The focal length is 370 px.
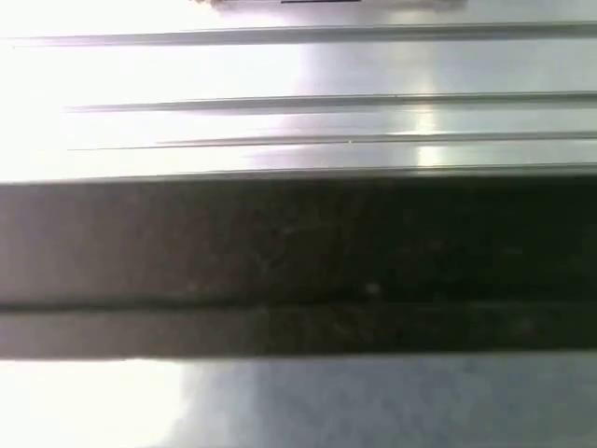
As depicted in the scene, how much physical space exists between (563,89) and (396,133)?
99 millimetres

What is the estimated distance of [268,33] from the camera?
0.669ft

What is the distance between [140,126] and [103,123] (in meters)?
0.021

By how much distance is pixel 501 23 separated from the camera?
205mm

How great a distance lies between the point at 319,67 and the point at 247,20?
0.047 m

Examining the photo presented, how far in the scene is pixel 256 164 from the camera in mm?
204

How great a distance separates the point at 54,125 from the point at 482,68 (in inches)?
9.53

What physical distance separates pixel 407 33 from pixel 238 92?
10.0 cm

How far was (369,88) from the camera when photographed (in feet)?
0.674

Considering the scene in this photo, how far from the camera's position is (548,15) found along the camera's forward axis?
206 millimetres

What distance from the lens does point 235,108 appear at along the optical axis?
0.205 metres

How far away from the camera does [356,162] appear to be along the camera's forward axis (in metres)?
0.204

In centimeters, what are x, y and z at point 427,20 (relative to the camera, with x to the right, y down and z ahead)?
(7.3, -11.6, 20.4)

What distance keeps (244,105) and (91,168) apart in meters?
0.092

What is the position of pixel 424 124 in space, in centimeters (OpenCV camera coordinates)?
(7.2, -5.8, 20.6)

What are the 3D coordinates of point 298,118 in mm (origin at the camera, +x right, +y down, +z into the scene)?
(1, -61, 206)

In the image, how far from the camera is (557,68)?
0.207m

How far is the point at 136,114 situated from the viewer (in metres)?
0.205
